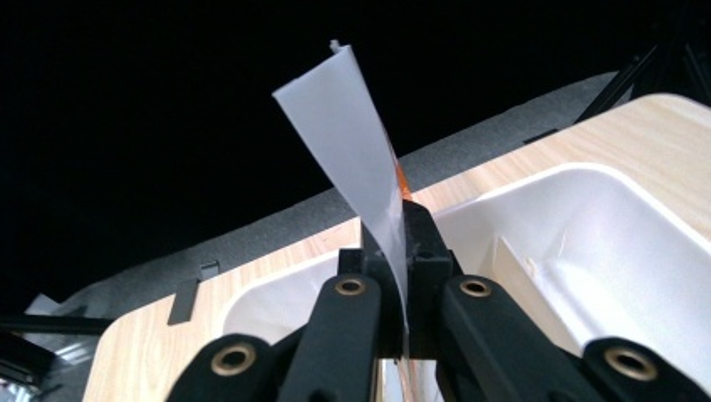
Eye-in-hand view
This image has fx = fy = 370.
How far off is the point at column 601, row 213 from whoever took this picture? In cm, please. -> Approx. 21.4 cm
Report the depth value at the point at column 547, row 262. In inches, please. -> Approx. 10.2 in
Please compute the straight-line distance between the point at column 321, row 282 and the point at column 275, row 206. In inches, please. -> Approx. 38.3 in
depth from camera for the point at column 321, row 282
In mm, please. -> Approx. 220 mm
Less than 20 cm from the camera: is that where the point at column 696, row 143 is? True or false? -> False
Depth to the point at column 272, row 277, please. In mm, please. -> Approx. 213 mm
